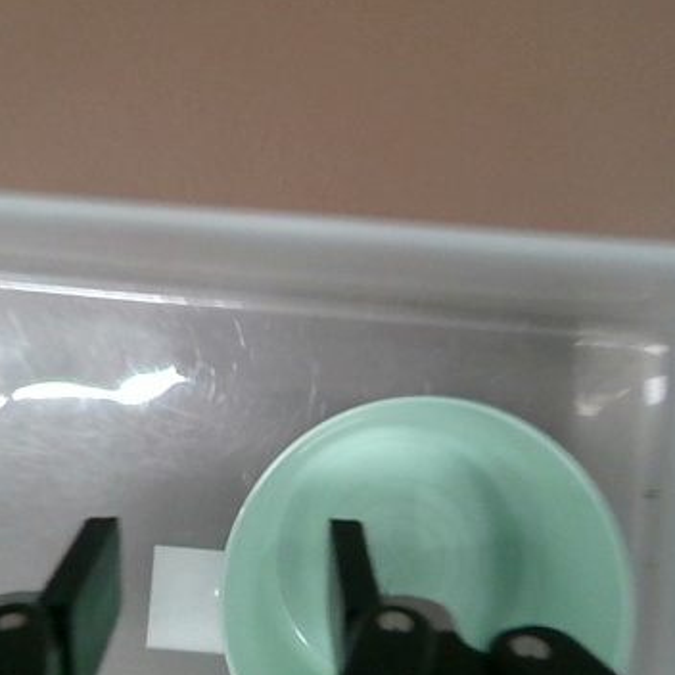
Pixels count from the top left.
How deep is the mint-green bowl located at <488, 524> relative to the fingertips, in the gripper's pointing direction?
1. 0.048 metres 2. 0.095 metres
2
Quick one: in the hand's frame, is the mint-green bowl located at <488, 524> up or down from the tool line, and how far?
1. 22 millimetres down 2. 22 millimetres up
1
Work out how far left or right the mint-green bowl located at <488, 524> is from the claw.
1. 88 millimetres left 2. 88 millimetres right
2
